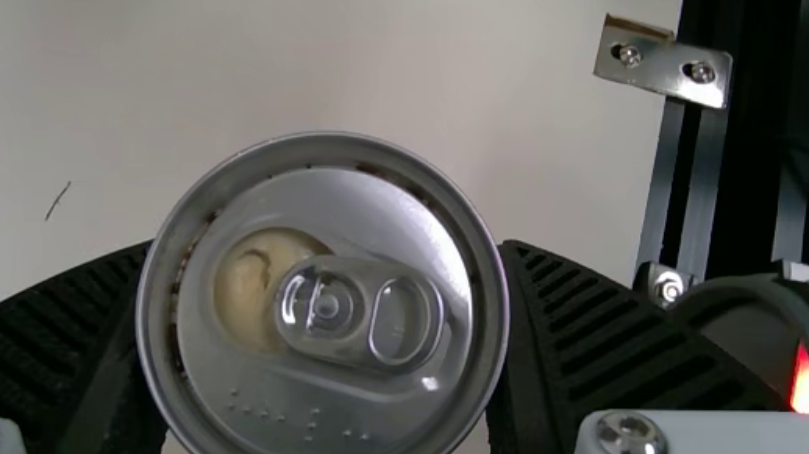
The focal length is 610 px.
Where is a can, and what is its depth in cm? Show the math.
Pixel: (324, 306)
Edge pixels: (136, 318), (508, 318)
Apparent size = 508 - 136 = 372 px
Actual size ~ 5.8 cm
Depth = focal length * actual size / apparent size = 610 * 5.8 / 372 = 9.5 cm
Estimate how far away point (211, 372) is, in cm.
9.5
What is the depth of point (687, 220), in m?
0.30
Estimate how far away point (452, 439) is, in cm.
9.3
